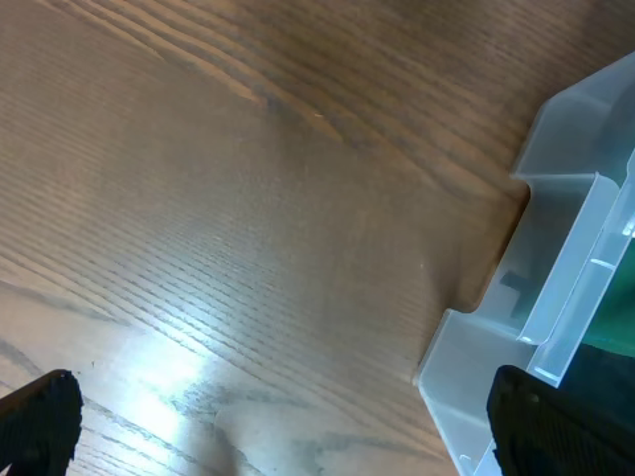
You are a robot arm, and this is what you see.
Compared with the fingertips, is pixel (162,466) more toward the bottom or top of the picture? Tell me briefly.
Pixel (162,466) is nearer the bottom of the picture than the fingertips.
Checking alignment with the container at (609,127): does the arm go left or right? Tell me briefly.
Right, no doubt.
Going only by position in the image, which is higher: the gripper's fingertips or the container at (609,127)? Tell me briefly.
In the image, the container at (609,127) appears higher than the gripper's fingertips.
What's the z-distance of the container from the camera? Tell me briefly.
It's about 243 mm away.
